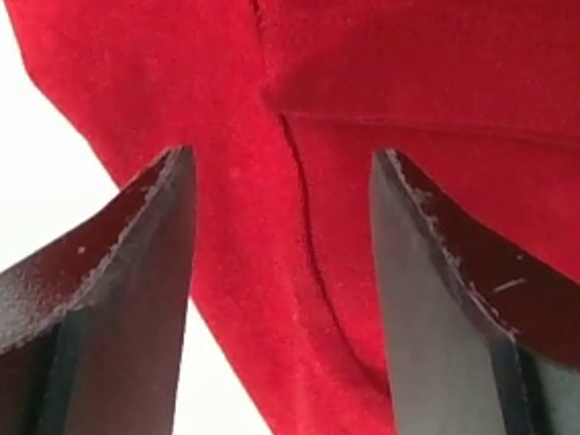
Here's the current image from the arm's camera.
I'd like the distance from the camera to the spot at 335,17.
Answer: around 16.1 centimetres
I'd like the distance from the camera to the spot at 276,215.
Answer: around 18.4 centimetres
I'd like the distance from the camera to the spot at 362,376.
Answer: around 19.1 centimetres
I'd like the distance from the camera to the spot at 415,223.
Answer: around 10.5 centimetres
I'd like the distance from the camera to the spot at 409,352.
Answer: around 10.8 centimetres
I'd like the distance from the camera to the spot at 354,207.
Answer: around 17.8 centimetres
